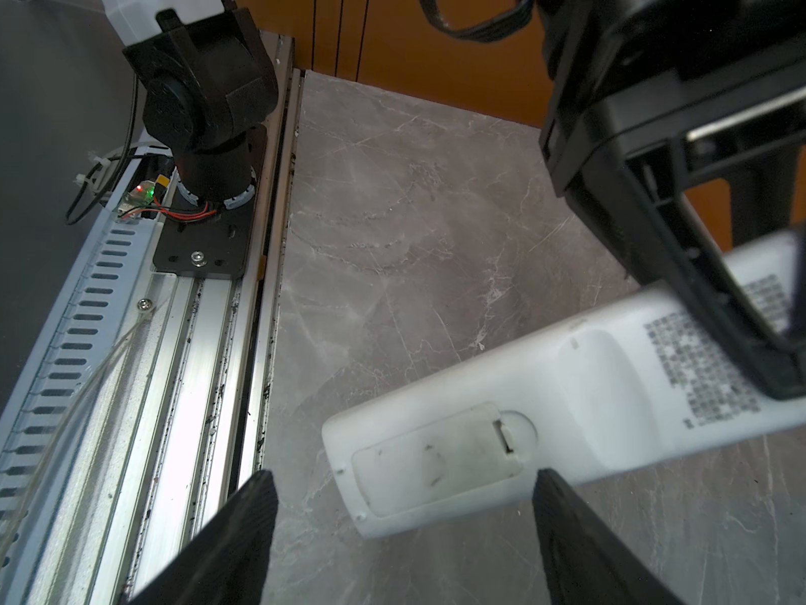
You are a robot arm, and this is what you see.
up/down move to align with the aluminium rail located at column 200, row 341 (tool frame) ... down 69 mm
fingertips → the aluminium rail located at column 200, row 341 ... 246 mm
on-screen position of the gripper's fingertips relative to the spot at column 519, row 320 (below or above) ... below
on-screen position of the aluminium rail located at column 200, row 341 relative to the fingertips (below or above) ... above
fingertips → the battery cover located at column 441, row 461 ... 28 mm
